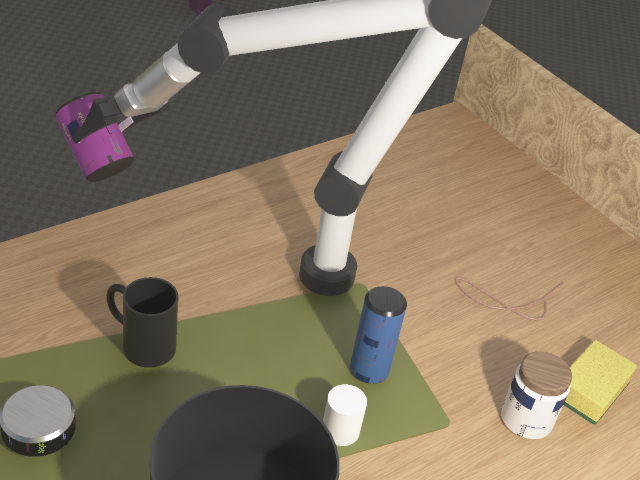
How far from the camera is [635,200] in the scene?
5.129 ft

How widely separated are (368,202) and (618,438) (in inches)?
21.18

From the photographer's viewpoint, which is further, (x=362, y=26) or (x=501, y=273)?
(x=501, y=273)

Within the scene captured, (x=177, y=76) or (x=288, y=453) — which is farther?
(x=177, y=76)

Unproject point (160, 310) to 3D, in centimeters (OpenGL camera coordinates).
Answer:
(-20.8, -9.2, -127.4)

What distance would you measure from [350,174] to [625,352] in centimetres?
48.1

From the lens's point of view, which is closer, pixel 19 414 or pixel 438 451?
pixel 19 414

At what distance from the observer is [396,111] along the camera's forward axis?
118.6 centimetres

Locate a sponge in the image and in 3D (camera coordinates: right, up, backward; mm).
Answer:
(597, 381), at (365, -186, -1285)

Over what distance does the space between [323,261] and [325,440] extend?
1.152 feet

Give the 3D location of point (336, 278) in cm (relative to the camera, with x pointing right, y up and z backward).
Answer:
(2.3, -5.4, -137.2)

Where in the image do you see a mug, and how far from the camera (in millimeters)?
(147,331), 1208 millimeters

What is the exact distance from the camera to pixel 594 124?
158.5 centimetres

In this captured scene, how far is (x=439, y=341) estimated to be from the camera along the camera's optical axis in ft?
4.46

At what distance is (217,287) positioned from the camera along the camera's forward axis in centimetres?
138.2

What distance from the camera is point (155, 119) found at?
116.29 inches

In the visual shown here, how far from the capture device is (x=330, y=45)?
3.42m

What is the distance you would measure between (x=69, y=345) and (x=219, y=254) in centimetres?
27.1

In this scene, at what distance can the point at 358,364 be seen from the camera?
126.3cm
